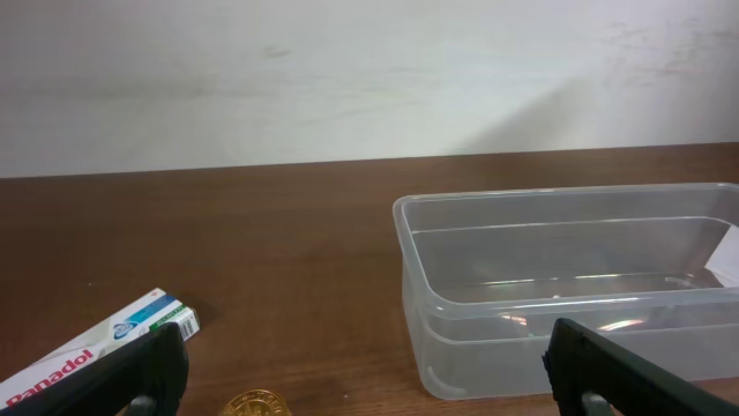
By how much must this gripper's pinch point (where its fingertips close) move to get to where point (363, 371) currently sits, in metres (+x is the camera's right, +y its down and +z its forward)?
(-0.005, 0.089, 0.187)

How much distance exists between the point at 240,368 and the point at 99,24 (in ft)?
1.608

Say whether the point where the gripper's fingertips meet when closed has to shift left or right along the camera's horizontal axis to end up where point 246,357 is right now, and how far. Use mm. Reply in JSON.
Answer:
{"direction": "left", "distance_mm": 96}

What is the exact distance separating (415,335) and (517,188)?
0.342 m

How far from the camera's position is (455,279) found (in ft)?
1.152

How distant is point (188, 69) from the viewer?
1.734 feet

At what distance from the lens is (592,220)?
33.4 cm

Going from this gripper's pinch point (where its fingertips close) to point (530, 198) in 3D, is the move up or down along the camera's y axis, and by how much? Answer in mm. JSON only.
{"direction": "up", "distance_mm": 43}

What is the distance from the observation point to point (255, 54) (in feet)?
1.744

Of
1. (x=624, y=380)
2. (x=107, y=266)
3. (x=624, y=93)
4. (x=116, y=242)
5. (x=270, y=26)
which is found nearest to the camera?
(x=624, y=380)

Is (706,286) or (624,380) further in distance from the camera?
(706,286)

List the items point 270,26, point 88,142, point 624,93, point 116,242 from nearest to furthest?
point 116,242
point 270,26
point 88,142
point 624,93

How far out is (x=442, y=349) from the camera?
0.228 meters

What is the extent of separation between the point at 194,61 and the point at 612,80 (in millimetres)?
661

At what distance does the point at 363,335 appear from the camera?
0.312 meters

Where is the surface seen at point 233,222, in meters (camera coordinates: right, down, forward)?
(-0.168, 0.016, 0.460)

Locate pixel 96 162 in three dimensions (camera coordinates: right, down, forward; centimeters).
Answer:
(-42.2, -7.2, 57.1)

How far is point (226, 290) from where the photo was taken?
357 millimetres

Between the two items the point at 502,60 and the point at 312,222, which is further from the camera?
the point at 502,60

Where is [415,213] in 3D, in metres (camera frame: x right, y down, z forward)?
(0.036, 0.003, 0.308)

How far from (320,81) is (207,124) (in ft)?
0.604

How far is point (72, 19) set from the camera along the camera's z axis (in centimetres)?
48.1

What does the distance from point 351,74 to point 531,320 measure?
0.456m

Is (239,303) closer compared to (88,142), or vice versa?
(239,303)

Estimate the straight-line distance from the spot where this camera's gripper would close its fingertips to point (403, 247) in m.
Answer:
0.165

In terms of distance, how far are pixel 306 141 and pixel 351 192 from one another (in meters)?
0.134

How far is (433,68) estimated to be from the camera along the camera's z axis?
1.886ft
